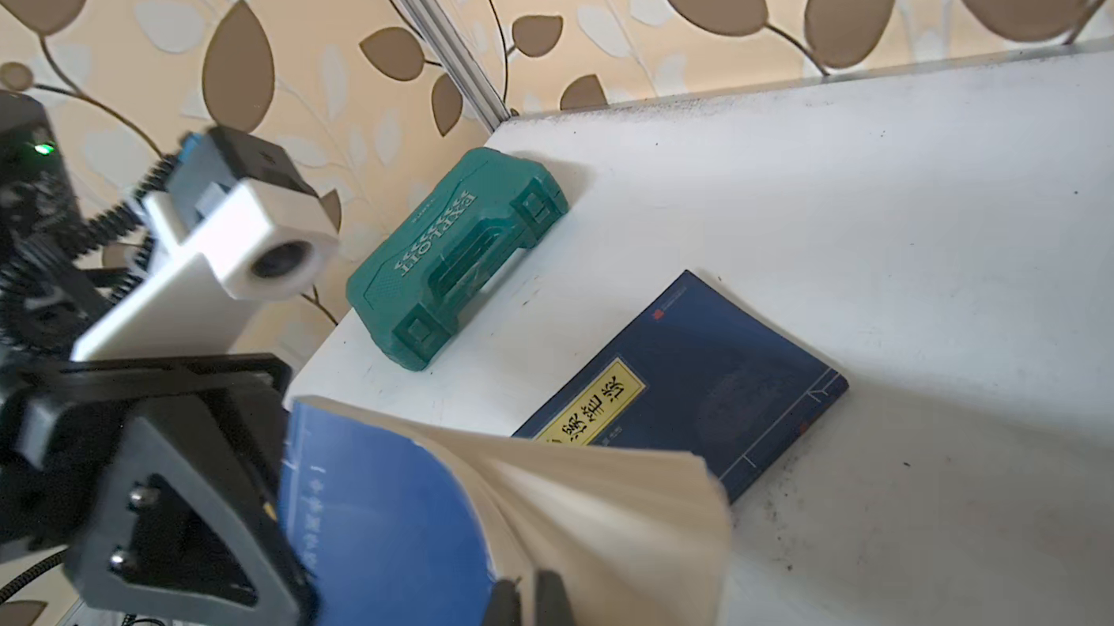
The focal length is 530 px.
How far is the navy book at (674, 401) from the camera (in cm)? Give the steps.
Actual span ≈ 13.5 cm
Edge pixels: (612, 339), (754, 480)
Span in the image = sqrt((754 - 612)^2 + (480 - 339)^2) = 200 px
Depth = focal length * actual span / span in the image = 530 * 13.5 / 200 = 35.8 cm
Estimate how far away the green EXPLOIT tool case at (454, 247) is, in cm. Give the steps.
Actual span ≈ 24.4 cm
Edge pixels: (372, 338), (533, 161)
Span in the image = sqrt((533 - 372)^2 + (338 - 161)^2) = 239 px
Depth = focal length * actual span / span in the image = 530 * 24.4 / 239 = 54.1 cm
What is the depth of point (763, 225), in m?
0.41
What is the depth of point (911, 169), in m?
0.36
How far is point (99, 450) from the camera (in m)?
0.17
